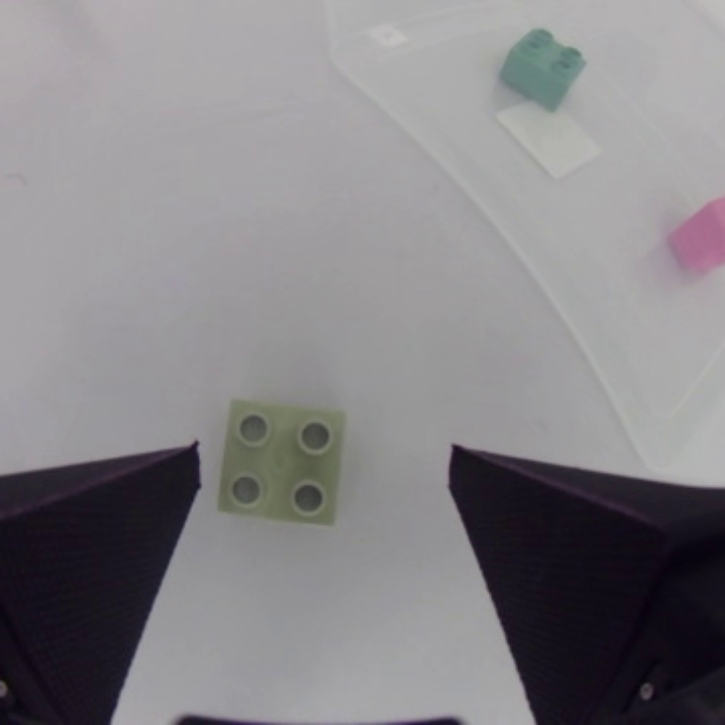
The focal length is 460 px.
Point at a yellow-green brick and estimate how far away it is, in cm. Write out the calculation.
Pixel: (284, 462)
Opposite edges: (225, 456), (339, 469)
Apparent span = √((339 - 225)² + (469 - 456)²) = 115 px
Real span ≈ 3.0 cm
Distance from the camera = focal length × real span / apparent span = 460 × 3.0 / 115 = 12.0 cm
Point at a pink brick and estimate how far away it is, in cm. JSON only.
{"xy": [711, 234], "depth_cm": 13.5}
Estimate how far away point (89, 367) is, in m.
0.141
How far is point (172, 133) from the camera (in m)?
0.168
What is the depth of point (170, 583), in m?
0.123
